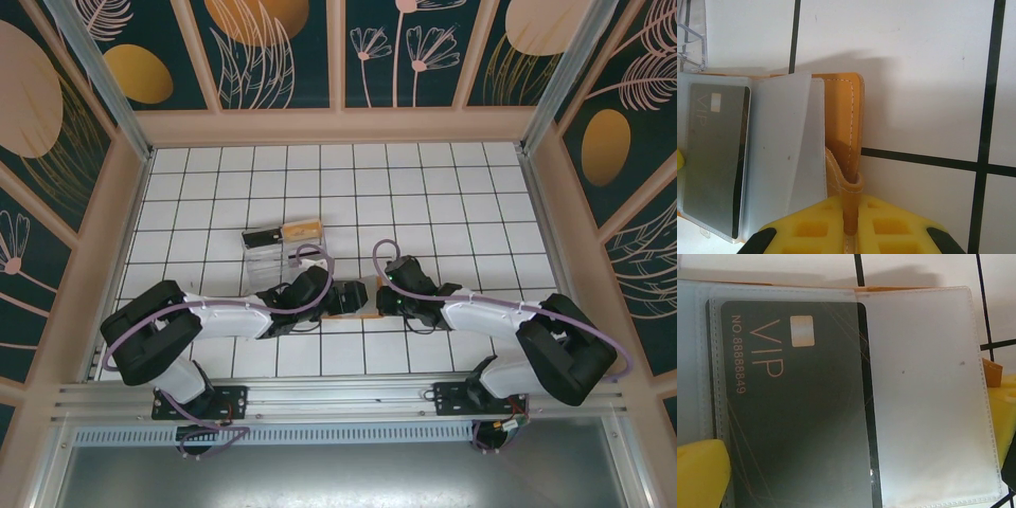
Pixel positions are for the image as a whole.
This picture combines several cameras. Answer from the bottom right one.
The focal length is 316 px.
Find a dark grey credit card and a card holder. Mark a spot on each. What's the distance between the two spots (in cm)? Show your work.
Dark grey credit card: at (791, 411), depth ~ 10.5 cm
Card holder: at (923, 387), depth ~ 13.3 cm
Offset in the image plane ~ 4.8 cm
Depth offset = 13.3 - 10.5 = 2.8 cm
Distance = sqrt(offset in the image plane**2 + depth offset**2) = sqrt(4.8**2 + 2.8**2) = 5.6 cm
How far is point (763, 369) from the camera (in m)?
0.101
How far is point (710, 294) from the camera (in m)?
0.098
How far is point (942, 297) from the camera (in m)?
0.139
